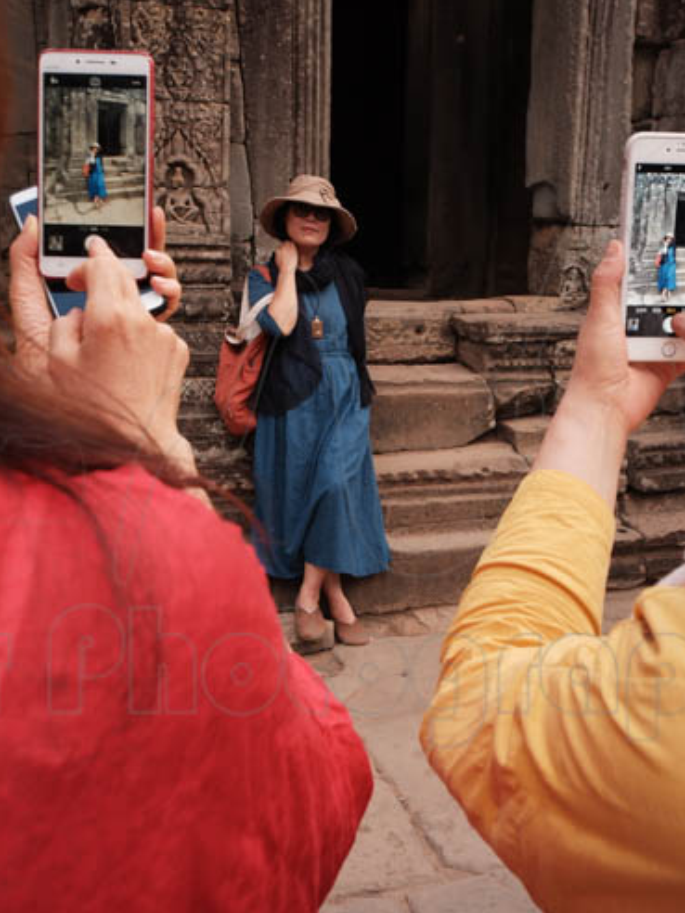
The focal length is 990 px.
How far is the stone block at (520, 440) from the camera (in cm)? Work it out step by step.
Edges: (550, 415), (529, 466)
Real size: about 26.6 cm
Apparent size = sqrt((550 - 529)^2 + (466 - 415)^2) = 55 px
Distance = focal length * real size / apparent size = 990 * 26.6 / 55 = 478.8 cm
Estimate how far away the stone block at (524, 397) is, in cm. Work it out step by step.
Edges: (492, 397), (560, 390)
Real size: about 33.8 cm
Apparent size = sqrt((560 - 492)^2 + (397 - 390)^2) = 68 px
Distance = focal length * real size / apparent size = 990 * 33.8 / 68 = 492.1 cm
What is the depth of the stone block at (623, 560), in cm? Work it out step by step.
Edges: (618, 522), (617, 589)
Real size: about 32.4 cm
Apparent size = sqrt((618 - 617)^2 + (589 - 522)^2) = 67 px
Distance = focal length * real size / apparent size = 990 * 32.4 / 67 = 478.7 cm
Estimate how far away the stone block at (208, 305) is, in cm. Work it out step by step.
Edges: (180, 303), (239, 303)
Real size: about 26.2 cm
Apparent size = 239 - 180 = 59 px
Distance = focal length * real size / apparent size = 990 * 26.2 / 59 = 439.6 cm
